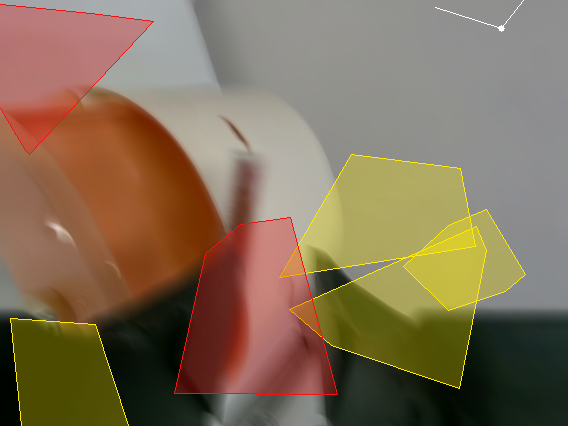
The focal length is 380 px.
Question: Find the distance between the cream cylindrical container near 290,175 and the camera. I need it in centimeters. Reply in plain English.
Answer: Roughly 28.2 centimeters from the viewpoint.

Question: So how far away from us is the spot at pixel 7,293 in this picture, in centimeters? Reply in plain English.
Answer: Roughly 33.2 centimeters.

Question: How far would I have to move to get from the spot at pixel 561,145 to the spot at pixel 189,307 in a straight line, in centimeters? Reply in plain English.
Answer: I'd say 52.5 centimeters.

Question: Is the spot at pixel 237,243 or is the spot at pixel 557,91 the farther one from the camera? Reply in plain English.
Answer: That would be the spot at pixel 557,91.

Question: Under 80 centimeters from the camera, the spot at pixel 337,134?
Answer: Yes

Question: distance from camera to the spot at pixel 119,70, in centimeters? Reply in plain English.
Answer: It's about 47.1 centimeters away.

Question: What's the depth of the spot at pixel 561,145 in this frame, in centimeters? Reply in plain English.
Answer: 45.2 centimeters or so.

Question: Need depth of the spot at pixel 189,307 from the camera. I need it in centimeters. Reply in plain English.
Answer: It's roughly 8.6 centimeters from the lens.

